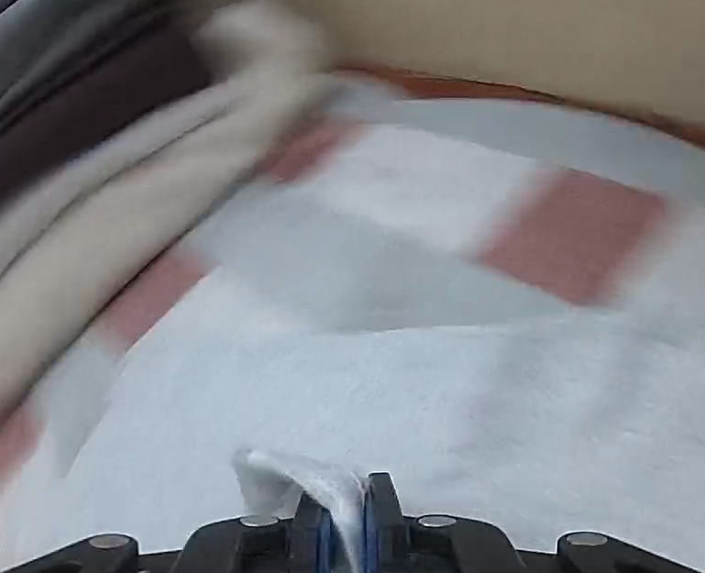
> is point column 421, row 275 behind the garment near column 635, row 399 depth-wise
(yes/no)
yes
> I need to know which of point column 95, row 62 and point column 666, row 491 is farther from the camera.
point column 95, row 62
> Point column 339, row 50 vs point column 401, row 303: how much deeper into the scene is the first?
15.7 cm
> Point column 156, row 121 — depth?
39.7 cm
